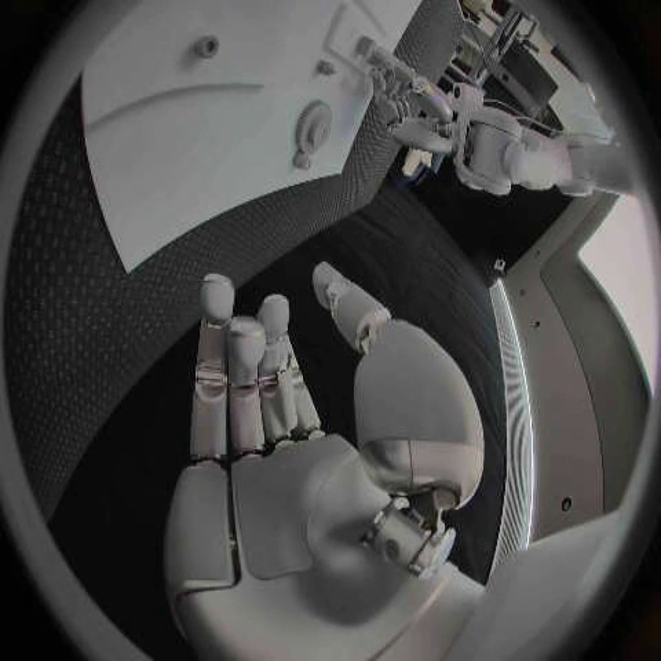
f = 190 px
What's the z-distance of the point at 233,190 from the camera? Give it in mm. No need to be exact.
169

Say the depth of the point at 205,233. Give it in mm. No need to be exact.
176

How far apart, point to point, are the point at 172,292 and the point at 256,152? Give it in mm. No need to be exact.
162

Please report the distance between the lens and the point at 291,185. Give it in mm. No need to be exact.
248

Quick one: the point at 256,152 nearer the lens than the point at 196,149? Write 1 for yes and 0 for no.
0

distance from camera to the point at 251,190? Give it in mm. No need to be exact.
192

